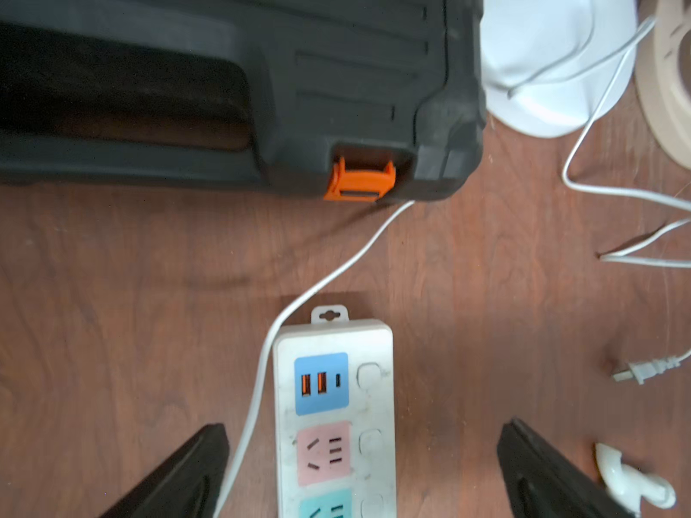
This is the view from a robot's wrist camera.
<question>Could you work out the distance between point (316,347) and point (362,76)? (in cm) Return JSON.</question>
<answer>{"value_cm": 14.4}</answer>
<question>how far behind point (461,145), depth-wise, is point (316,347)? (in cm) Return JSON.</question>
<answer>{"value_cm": 3.5}</answer>
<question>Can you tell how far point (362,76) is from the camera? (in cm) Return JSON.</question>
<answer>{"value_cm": 13.6}</answer>
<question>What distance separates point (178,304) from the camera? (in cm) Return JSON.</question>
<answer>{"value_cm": 19.0}</answer>
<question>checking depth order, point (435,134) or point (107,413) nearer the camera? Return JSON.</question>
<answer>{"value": "point (435,134)"}</answer>
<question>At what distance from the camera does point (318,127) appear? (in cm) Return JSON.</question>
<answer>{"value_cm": 13.2}</answer>
